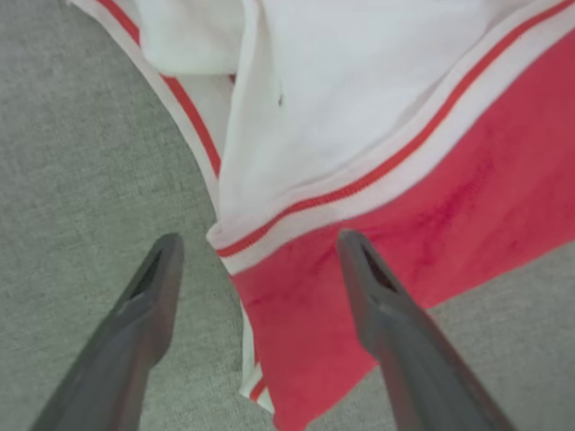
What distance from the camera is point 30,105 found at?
12.4cm

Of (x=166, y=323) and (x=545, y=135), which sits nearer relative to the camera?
(x=166, y=323)

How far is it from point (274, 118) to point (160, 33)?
43 mm

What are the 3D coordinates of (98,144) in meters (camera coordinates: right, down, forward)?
(-0.066, -0.025, 0.128)

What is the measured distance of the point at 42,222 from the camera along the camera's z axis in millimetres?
129

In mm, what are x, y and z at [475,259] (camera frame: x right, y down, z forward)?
(69, 16, 149)

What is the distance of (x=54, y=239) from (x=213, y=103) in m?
0.073

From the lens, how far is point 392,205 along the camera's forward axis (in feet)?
0.446

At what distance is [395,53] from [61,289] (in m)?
0.140

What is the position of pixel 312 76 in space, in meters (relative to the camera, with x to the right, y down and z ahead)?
(0.007, -0.044, 0.119)

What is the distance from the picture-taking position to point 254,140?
0.403 ft

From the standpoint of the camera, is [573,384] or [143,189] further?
[573,384]

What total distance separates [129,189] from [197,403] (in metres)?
0.084

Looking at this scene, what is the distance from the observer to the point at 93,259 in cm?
13.3

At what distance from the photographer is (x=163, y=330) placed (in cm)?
8.4

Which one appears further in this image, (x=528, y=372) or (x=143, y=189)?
(x=528, y=372)

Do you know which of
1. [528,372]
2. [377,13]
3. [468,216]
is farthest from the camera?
[528,372]

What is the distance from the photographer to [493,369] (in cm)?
16.6

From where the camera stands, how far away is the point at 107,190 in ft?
0.426

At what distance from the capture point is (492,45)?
129 mm

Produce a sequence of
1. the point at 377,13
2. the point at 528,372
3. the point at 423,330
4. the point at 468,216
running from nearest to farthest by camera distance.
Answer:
the point at 423,330
the point at 377,13
the point at 468,216
the point at 528,372

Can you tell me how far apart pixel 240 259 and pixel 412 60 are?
8.9 centimetres
